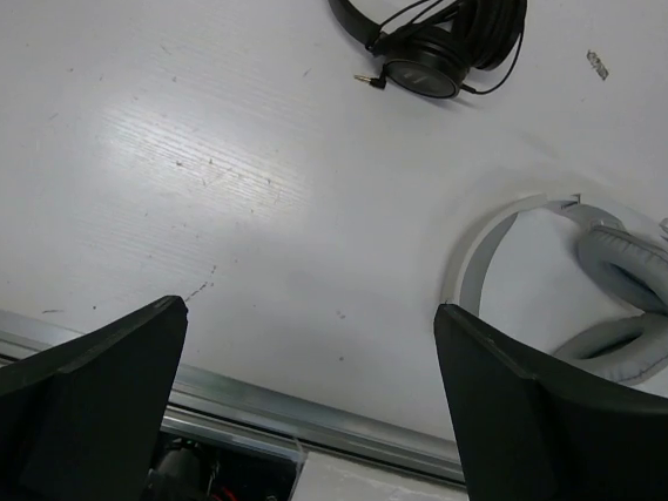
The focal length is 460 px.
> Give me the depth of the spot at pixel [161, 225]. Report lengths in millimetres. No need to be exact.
384 millimeters
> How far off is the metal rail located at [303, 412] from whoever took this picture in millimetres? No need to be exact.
416 millimeters
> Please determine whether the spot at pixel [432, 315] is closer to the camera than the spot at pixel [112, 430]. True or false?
False
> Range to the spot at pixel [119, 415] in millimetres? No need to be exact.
103 millimeters
